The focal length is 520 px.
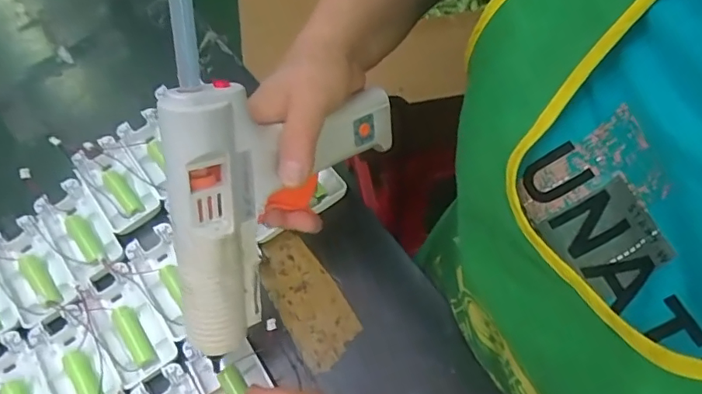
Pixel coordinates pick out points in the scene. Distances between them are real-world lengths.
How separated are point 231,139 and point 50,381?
0.244m

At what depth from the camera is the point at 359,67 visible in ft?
1.154

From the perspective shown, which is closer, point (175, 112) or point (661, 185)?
point (661, 185)

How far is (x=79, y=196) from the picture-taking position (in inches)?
18.05

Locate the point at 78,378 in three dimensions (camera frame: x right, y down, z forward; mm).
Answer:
(-201, 133, 379)

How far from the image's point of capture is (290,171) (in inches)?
11.99

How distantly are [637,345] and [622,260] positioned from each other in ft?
0.140

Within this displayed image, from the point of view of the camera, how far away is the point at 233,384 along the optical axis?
0.366 metres

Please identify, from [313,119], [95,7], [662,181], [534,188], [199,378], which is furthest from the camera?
[95,7]

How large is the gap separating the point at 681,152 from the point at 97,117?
0.481 metres

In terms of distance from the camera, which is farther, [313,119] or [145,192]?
[145,192]

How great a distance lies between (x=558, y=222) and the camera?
0.254 m

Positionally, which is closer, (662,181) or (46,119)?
(662,181)

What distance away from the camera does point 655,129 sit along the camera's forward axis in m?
0.221

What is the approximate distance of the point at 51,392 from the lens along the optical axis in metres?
0.375

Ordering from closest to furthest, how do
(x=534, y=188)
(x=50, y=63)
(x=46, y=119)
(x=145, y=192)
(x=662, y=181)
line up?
(x=662, y=181) → (x=534, y=188) → (x=145, y=192) → (x=46, y=119) → (x=50, y=63)

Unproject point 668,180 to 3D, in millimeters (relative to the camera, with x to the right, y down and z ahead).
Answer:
(134, -7, 217)

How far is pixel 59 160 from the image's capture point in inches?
18.33

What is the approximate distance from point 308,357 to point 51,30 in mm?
481

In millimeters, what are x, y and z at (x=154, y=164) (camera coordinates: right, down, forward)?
(-182, -30, 476)

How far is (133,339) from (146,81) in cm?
25.3

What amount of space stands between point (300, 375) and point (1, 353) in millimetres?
234

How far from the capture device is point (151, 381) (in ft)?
1.268
